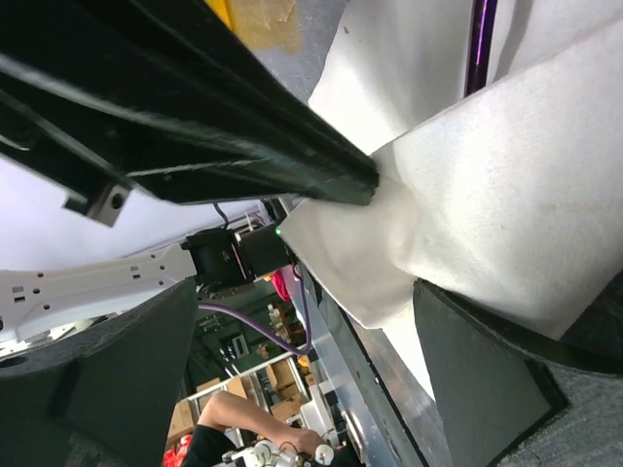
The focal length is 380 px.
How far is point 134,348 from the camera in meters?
0.095

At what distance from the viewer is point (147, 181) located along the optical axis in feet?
0.433

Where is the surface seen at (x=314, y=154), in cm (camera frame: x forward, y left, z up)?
(11.1, -0.2, 2.3)

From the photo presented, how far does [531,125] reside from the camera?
2.97 inches

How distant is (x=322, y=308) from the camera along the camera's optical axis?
491 millimetres

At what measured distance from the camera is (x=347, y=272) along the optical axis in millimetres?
138

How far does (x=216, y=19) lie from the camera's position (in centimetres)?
9.9

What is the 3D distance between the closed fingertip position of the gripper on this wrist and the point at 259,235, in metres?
0.363

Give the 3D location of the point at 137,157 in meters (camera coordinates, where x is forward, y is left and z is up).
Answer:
(0.124, 0.056, 0.025)

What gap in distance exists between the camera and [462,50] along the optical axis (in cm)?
9.3

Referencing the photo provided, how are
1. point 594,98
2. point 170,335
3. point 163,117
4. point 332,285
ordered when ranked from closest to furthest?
point 594,98
point 163,117
point 170,335
point 332,285

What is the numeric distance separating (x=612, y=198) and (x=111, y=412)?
0.110 m

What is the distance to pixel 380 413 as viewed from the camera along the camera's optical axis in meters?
0.397

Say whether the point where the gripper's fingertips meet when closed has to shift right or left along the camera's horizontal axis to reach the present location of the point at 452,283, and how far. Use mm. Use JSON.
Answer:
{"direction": "right", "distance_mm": 45}

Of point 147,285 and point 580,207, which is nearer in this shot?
point 580,207

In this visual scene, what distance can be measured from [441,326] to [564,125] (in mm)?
68

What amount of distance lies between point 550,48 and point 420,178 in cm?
4.4

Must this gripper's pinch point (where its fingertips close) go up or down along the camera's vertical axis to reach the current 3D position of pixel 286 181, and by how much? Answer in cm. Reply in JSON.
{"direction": "up", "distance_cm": 3.7}

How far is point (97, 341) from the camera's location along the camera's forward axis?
85 mm

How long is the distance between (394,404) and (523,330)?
0.897ft

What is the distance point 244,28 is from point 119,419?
12.46 inches

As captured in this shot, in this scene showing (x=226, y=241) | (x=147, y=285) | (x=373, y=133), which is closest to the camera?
(x=373, y=133)

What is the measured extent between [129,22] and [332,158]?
63mm

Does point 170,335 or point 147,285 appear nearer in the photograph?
point 170,335

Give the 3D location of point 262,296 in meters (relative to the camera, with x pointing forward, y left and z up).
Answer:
(5.765, 0.716, -0.936)

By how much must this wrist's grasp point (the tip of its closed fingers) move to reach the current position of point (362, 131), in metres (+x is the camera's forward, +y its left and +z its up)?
(0.022, -0.026, 0.067)

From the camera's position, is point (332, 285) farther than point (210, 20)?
Yes
